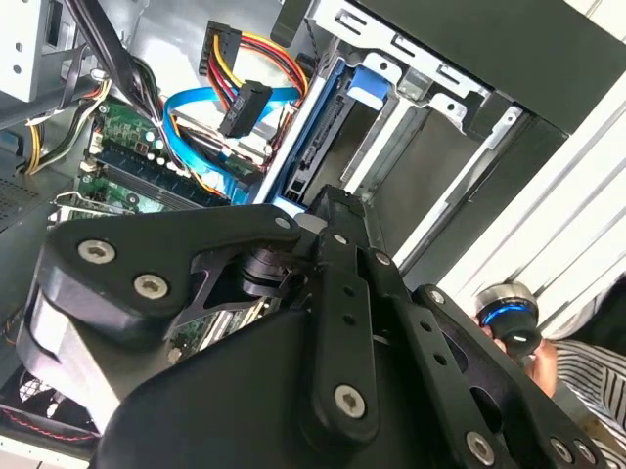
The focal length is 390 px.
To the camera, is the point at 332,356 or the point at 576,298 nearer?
the point at 332,356

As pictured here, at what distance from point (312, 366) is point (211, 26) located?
160mm

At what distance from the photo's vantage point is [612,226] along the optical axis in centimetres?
38.0

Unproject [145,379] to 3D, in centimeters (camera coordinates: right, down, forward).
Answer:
(-2.8, 2.5, 6.5)

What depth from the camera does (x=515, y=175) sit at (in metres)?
0.172

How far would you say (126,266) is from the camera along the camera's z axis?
2.80 inches

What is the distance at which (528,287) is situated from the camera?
0.423 m

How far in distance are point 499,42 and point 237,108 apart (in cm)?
10.4

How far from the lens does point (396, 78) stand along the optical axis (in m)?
0.168

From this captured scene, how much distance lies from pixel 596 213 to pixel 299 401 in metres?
0.418

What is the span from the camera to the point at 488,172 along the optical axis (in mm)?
174

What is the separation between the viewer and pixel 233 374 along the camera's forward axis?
66mm

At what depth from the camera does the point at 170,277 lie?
74mm

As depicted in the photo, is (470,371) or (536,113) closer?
(470,371)

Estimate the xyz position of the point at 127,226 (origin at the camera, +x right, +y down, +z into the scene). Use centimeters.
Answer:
(-3.8, -0.1, 8.0)

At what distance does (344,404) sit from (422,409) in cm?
2.2

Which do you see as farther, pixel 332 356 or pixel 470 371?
pixel 470 371

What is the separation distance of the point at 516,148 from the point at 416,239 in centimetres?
6.3

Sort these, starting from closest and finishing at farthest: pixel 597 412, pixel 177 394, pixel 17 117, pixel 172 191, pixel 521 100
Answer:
1. pixel 177 394
2. pixel 521 100
3. pixel 17 117
4. pixel 172 191
5. pixel 597 412

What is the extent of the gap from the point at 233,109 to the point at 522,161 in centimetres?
12.6

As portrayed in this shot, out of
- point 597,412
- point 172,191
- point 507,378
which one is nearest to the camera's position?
point 507,378

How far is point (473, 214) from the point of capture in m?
0.183

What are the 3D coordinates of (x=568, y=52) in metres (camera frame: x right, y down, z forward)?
(0.099, -0.069, 0.147)
